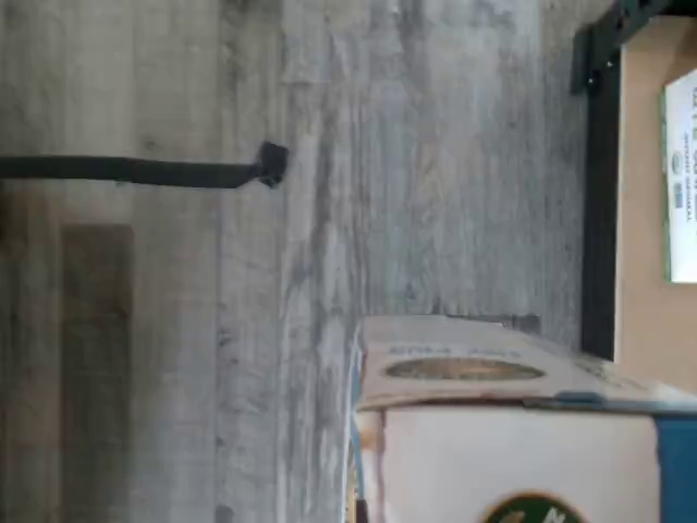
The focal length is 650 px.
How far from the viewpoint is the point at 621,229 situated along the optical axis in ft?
1.397

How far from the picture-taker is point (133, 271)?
19.97 inches

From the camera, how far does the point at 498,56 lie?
50.8 cm

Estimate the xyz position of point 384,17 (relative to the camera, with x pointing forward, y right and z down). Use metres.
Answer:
(0.509, 0.021, -0.197)

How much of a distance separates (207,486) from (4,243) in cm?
24.3

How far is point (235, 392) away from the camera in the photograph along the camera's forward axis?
1.652 feet

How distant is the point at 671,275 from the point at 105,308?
40.3 cm

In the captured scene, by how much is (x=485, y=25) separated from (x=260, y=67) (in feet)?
0.576

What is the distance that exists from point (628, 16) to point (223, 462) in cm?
41.4

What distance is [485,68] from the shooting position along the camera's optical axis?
1.665 feet

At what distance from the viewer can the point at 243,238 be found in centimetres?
50.7

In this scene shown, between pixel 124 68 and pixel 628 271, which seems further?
pixel 124 68

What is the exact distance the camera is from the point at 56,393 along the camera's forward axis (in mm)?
506

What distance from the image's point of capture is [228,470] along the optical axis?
502 mm

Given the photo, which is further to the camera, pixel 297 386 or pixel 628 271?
pixel 297 386

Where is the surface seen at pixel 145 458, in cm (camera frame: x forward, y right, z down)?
(50.4, -16.2, 14.1)

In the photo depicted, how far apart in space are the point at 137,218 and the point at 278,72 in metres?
0.156

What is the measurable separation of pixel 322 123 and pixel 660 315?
0.276 m

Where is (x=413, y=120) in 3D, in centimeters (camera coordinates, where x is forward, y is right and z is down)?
(50.7, 4.3, -11.8)

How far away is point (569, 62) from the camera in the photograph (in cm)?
50.7
